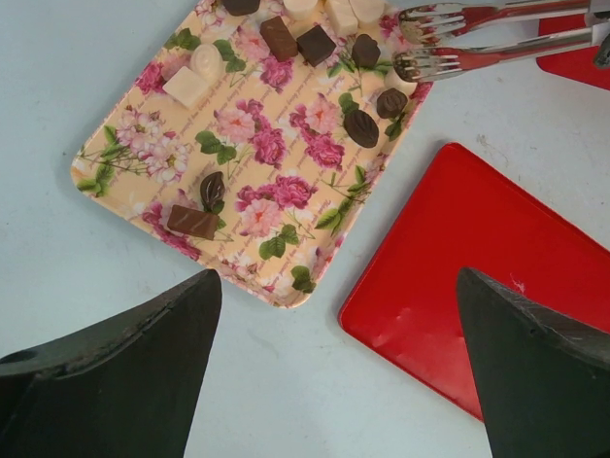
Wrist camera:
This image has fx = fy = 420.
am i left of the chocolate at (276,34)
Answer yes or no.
no

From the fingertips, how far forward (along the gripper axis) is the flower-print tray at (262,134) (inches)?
around 8.3 inches

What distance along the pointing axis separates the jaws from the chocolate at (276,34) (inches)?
around 11.2 inches

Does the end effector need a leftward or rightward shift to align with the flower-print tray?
left

